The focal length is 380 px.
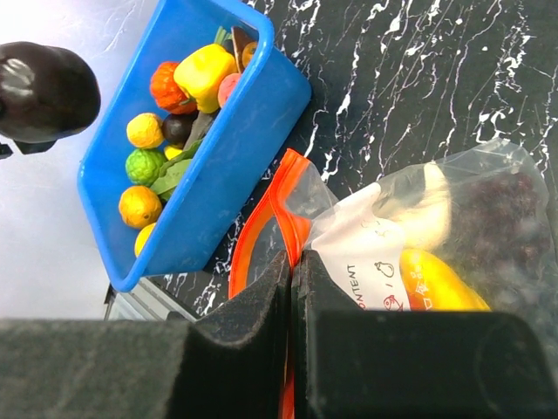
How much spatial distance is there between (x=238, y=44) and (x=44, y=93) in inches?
14.18

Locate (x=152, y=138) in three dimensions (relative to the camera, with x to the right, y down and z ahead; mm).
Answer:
(-208, -118, 650)

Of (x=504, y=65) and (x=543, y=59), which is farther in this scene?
(x=504, y=65)

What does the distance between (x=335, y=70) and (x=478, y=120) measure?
20.9cm

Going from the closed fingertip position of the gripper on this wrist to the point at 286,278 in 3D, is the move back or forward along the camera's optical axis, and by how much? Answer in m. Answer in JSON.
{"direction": "back", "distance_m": 0.021}

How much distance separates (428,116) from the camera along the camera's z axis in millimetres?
390

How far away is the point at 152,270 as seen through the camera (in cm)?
51.6

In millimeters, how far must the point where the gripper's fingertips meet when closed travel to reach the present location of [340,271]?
22

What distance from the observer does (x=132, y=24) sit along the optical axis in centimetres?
68.8

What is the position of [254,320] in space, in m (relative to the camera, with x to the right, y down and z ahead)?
(-0.005, 0.024, 0.081)

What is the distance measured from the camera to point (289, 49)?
567 mm

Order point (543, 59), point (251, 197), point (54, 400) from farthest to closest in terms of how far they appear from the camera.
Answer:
1. point (251, 197)
2. point (543, 59)
3. point (54, 400)

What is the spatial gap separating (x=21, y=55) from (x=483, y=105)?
368mm

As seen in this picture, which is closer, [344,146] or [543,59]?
[543,59]

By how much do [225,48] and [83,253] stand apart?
461 millimetres

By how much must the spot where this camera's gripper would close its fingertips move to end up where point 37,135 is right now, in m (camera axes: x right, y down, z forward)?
(-0.158, -0.065, 0.104)

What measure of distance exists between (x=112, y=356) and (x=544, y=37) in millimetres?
426

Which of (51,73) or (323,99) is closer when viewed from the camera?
(51,73)

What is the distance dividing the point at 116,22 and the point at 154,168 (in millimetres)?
257

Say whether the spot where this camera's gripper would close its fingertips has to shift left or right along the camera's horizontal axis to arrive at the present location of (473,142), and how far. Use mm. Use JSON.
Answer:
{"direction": "right", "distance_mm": 184}

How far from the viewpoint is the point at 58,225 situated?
0.703m

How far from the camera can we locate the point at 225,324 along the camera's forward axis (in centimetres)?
7.9

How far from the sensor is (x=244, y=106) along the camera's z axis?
0.440 metres

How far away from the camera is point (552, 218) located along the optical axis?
0.294 meters

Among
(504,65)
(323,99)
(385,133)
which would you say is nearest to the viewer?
(504,65)

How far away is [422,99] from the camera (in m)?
0.399

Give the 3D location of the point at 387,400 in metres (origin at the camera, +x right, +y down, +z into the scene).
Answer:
(0.009, 0.015, 0.029)
